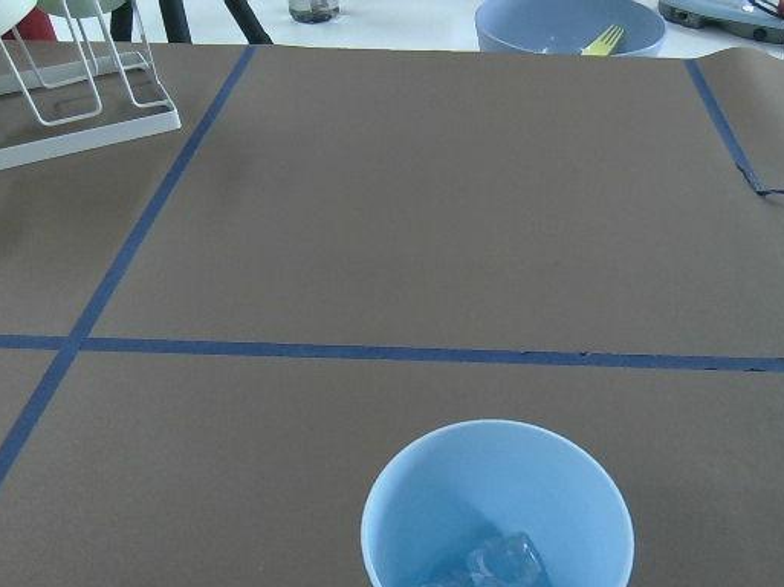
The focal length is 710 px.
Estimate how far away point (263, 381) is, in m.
0.356
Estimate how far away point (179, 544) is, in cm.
29.1
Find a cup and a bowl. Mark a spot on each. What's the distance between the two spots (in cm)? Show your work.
Cup: at (471, 480), depth ≈ 24.0 cm
Bowl: at (512, 26), depth ≈ 77.7 cm
Difference in the image plane ≈ 41.7 cm
Depth difference = 77.7 - 24.0 = 53.7 cm
Distance = √(difference in the image plane² + depth difference²) = √(41.7² + 53.7²) = 68.0 cm
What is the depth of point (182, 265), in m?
0.421
